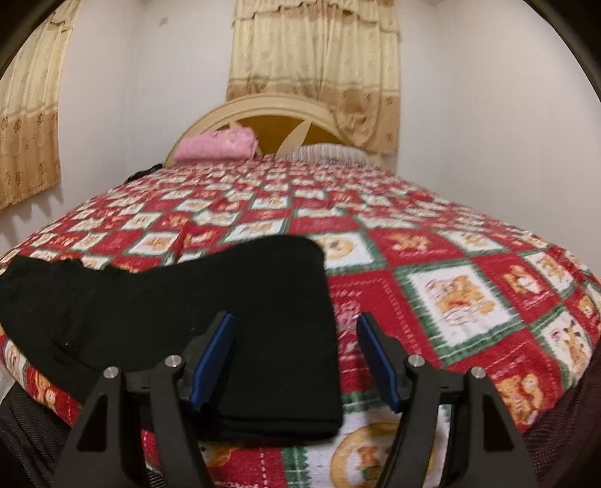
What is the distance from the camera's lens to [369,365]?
87 millimetres

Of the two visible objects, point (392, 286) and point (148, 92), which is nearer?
point (392, 286)

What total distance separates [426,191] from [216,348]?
3.334 ft

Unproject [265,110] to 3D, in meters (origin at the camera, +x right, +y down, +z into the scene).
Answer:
(-0.235, -1.173, 1.581)

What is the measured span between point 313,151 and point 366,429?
1643 mm

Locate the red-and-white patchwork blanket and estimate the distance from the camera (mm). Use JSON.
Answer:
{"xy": [432, 263], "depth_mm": 179}

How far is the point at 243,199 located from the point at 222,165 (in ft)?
2.69

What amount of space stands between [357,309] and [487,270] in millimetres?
136

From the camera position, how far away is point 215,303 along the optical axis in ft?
0.44

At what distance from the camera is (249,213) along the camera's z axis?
1.419 ft

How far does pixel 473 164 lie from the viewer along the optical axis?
49.66 inches

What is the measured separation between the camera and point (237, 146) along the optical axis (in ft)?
4.57

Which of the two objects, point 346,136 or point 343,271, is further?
point 346,136

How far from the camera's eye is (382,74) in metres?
1.39

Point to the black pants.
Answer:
(210,312)

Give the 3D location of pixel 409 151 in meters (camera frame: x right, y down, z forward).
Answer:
(1.011, -0.918, 1.697)

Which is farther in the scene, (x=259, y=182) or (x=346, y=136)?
(x=346, y=136)

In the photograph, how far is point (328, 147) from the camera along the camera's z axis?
4.969ft

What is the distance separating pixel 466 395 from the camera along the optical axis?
1.98 inches
